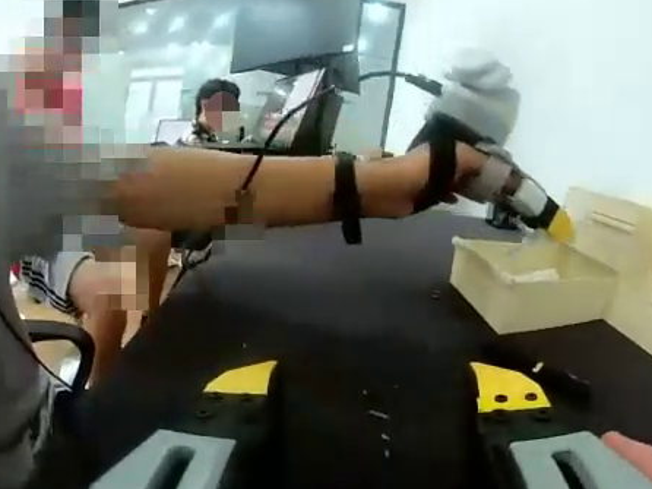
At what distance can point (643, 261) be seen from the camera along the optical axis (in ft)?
0.665

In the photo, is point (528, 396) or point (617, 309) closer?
point (528, 396)

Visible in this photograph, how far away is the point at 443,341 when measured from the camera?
0.234 m

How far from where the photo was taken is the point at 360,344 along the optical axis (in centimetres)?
22.8

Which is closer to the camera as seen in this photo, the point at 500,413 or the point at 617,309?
the point at 500,413

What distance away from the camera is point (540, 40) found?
0.565m

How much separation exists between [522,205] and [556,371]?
0.137m

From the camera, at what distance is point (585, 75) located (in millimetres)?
428

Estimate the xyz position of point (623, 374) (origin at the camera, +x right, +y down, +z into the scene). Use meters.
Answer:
(0.251, 0.124, 0.157)

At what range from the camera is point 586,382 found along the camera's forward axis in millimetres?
161

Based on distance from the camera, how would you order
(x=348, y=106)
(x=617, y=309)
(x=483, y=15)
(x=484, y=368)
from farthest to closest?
(x=348, y=106)
(x=483, y=15)
(x=617, y=309)
(x=484, y=368)

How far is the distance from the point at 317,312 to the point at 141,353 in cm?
15.4

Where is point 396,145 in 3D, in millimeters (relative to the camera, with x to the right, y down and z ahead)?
(502, -717, 2117)

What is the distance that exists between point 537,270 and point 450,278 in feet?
0.442

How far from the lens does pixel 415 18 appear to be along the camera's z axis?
1752 millimetres

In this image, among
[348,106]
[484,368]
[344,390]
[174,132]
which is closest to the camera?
[484,368]

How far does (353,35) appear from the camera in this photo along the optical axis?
0.585 m

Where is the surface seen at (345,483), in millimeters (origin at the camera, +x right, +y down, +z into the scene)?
(3, 112, 113)

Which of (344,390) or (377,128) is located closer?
(344,390)

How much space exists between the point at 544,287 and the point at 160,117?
3.112 m

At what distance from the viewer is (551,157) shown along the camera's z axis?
587mm

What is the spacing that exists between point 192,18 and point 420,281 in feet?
10.254

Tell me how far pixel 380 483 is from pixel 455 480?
37 millimetres
